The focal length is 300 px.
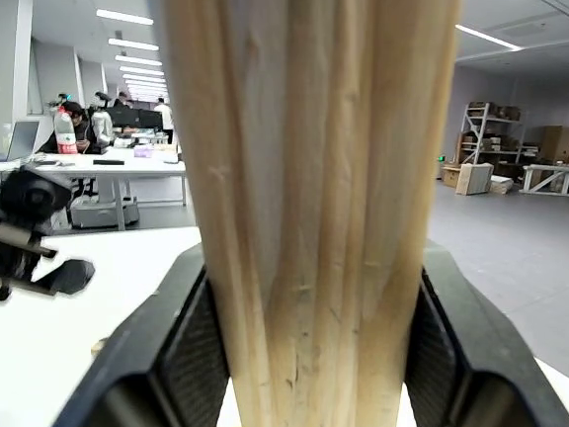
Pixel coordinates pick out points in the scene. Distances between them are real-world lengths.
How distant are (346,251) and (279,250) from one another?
0.01m

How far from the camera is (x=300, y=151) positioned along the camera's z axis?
2.21 inches

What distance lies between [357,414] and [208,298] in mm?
49

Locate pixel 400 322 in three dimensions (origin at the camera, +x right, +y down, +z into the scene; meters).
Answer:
(0.025, 0.024, 0.064)

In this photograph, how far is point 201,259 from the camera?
0.07 meters

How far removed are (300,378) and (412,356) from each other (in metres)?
0.03

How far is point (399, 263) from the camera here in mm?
59

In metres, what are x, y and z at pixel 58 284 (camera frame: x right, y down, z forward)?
(-0.179, 0.057, 0.252)

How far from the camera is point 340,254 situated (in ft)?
0.20

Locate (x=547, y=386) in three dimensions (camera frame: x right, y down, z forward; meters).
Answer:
(0.042, 0.028, 0.044)

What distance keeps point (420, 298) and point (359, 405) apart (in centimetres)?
3.4

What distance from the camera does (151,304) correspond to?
6.4cm

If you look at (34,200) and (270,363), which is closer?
(270,363)

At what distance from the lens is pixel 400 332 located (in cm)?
6.4

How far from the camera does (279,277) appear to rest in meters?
0.06

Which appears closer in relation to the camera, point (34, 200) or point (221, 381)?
point (221, 381)

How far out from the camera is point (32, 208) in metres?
0.26

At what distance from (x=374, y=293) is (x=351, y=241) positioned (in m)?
0.01

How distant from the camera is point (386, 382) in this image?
71 millimetres

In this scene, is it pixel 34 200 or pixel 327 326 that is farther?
pixel 34 200
